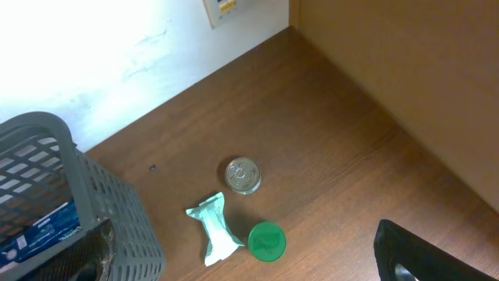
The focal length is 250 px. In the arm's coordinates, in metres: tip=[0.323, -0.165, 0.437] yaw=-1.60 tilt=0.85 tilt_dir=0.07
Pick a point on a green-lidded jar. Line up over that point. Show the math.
Green-lidded jar: pixel (267, 236)
Spot straight below the gripper: (271, 247)
Error right in the picture ≈ -0.006 m
Error up in the picture ≈ 0.017 m
Picture right, in the arm's axes = (cos(yaw), sin(yaw)) = (cos(-1.60), sin(-1.60)) = (-0.029, -1.000)
Picture up, in the arm's axes = (-sin(yaw), cos(yaw)) = (1.000, -0.029)
Move = error right * picture right + error up * picture up = -0.006 * (-0.029, -1.000) + 0.017 * (1.000, -0.029) = (0.017, 0.006) m
Target = tip + move = (0.323, -0.165) + (0.017, 0.006) = (0.340, -0.159) m
Distance to move = sqrt(0.017^2 + 0.006^2) = 0.018 m
Lined up before the move (within 0.02 m)? 0.018 < 0.02, so yes
